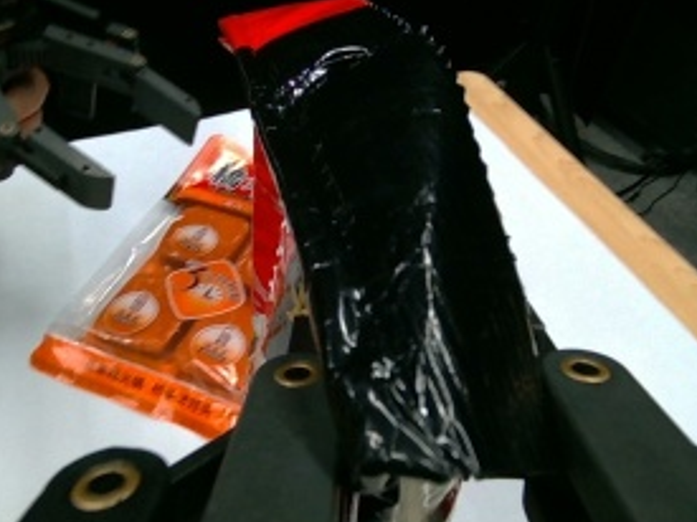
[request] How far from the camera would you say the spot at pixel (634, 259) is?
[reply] 471 mm
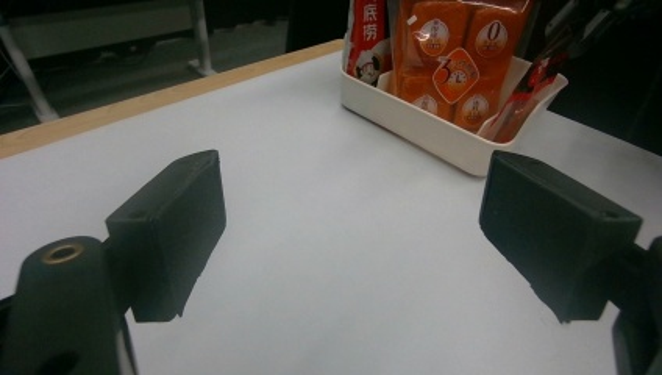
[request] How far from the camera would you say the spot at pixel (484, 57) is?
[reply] 378 mm
